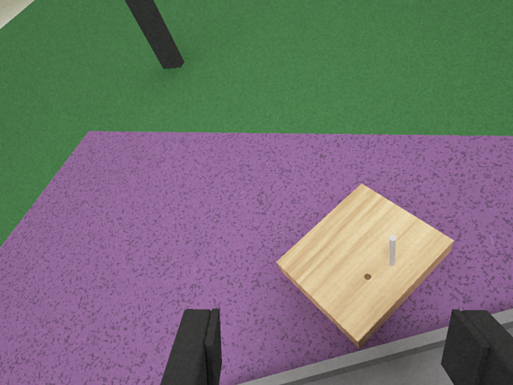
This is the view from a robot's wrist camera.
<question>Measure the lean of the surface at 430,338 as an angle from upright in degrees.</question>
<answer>89°.</answer>
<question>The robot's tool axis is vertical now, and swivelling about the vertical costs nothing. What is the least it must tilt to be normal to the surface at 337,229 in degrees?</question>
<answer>0°.</answer>
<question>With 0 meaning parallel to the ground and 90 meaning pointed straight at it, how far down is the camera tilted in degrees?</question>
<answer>49°.</answer>
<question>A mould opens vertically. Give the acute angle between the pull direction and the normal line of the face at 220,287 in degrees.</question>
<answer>0°.</answer>
